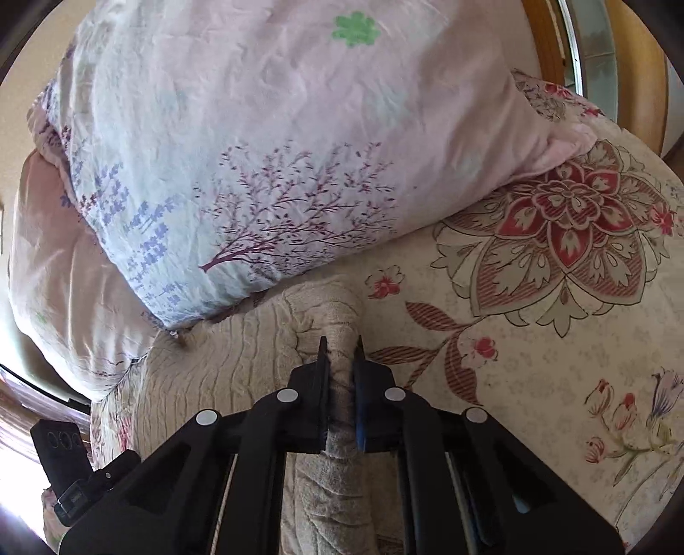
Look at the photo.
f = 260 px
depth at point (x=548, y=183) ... 12.9 cm
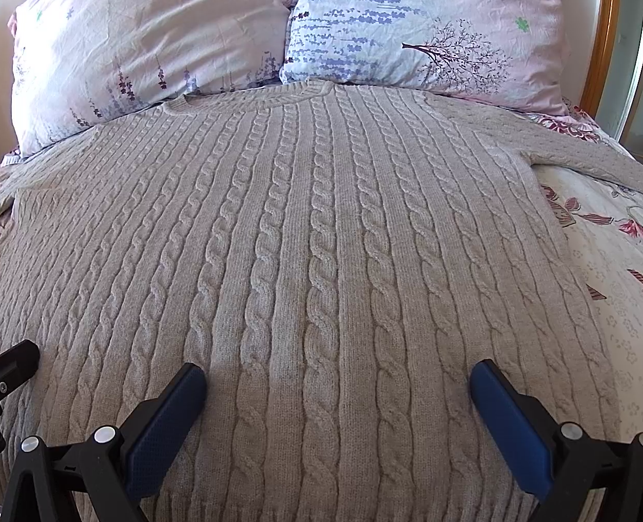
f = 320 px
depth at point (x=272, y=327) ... 12.2 cm
